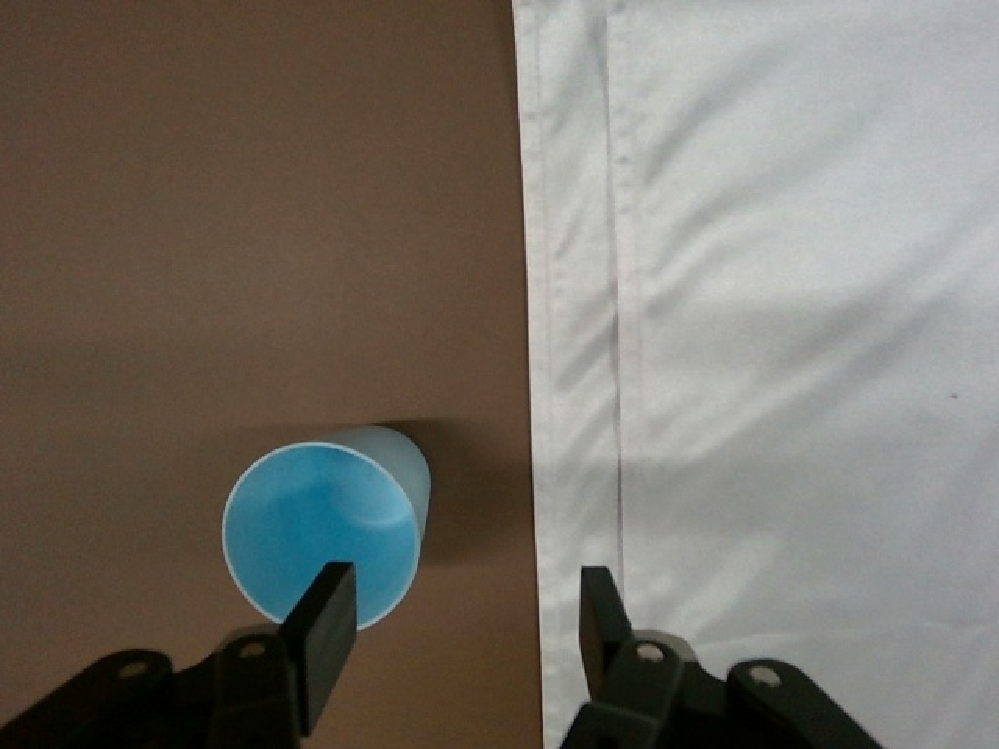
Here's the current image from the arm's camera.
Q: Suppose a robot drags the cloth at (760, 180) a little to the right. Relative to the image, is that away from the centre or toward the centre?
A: away from the centre
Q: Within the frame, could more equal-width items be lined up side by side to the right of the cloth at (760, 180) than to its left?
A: no
